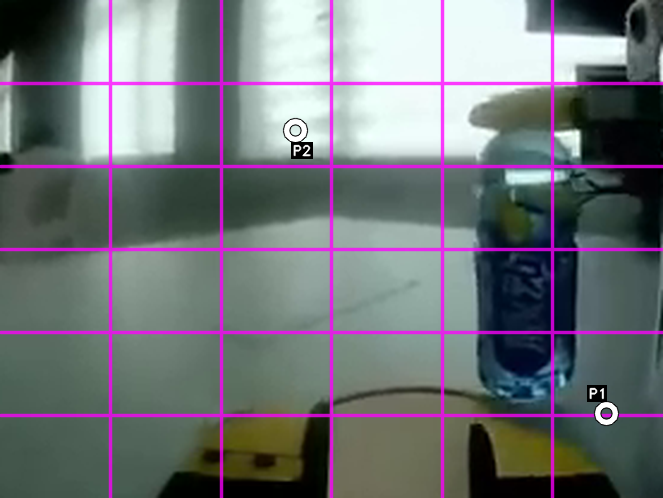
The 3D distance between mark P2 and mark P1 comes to 1.923 m.
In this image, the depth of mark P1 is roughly 0.307 m.
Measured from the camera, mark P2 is 2.096 m away.
